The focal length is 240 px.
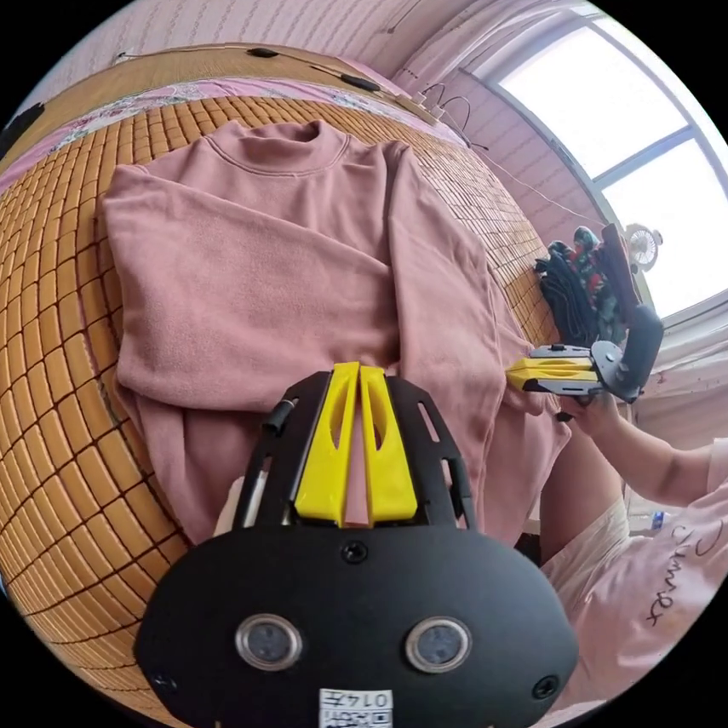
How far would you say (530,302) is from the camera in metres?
0.445

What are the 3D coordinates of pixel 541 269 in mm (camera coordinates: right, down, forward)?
(480, -256, 516)

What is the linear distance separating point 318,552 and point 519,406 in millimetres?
313

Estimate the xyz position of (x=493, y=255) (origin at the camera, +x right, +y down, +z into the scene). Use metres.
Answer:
(0.260, -0.219, 0.413)

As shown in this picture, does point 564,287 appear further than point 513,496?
Yes

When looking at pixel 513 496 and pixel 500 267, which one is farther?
pixel 500 267

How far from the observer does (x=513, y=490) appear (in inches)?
10.07

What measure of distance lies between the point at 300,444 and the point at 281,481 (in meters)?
0.015

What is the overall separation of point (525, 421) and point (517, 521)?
143 mm

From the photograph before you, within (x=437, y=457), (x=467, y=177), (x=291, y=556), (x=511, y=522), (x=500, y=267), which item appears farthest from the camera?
(x=467, y=177)

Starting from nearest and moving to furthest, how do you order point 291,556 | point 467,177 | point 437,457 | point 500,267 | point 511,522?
point 291,556, point 437,457, point 511,522, point 500,267, point 467,177

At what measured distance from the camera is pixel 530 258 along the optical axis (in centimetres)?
57.0

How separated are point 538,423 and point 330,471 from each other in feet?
1.244

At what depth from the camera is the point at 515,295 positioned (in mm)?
408

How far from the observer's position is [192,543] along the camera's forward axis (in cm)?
10.2

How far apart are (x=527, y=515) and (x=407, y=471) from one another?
13.89 inches

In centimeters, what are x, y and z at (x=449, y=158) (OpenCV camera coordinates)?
(25.2, -60.2, 52.4)

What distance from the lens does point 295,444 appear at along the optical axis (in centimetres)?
7.7

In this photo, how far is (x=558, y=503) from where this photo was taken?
0.334 meters

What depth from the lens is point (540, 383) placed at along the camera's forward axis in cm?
23.1

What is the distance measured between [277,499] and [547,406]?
1.467ft

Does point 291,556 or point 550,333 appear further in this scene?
point 550,333

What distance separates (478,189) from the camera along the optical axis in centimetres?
53.7
